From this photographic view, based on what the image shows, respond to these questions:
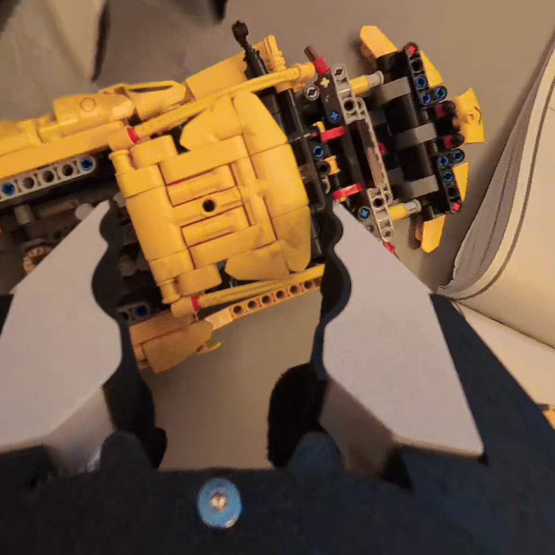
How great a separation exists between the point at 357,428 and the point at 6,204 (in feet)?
0.499

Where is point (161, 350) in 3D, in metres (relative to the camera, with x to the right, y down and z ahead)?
(-0.050, 0.029, 0.154)

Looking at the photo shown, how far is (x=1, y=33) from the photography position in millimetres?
156

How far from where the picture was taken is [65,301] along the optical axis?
0.268ft

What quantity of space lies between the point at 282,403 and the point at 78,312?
0.524ft

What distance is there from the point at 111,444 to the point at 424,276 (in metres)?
0.205

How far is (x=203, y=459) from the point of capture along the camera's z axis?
0.216 metres

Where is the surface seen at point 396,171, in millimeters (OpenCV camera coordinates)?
(58, -56, 200)

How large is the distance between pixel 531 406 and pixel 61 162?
15.6 cm

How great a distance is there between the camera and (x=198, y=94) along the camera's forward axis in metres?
0.148

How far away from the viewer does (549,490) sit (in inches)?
2.51

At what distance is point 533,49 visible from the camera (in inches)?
8.85

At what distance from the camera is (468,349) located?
0.083m

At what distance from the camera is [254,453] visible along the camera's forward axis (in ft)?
0.731

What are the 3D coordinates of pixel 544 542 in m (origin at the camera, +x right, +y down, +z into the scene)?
(0.033, 0.034, 0.058)

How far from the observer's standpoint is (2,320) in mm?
76
